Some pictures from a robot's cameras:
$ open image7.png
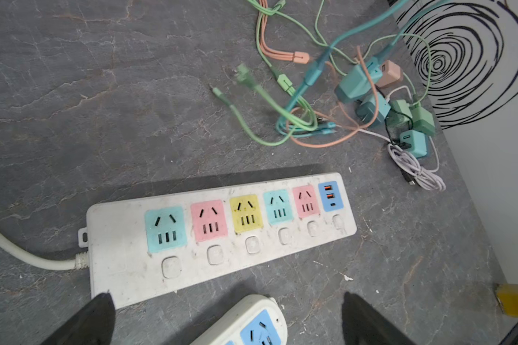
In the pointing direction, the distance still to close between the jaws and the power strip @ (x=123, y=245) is 4 inches.
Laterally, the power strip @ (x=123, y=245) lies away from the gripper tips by 3 inches left.
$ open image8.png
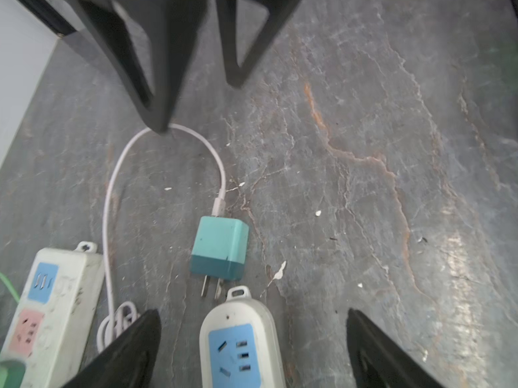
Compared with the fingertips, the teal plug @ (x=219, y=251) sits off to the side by 1 inch left.
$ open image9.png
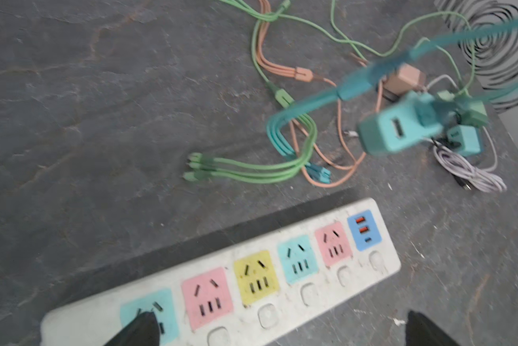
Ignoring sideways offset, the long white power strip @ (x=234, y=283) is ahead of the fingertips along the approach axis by 4 inches.
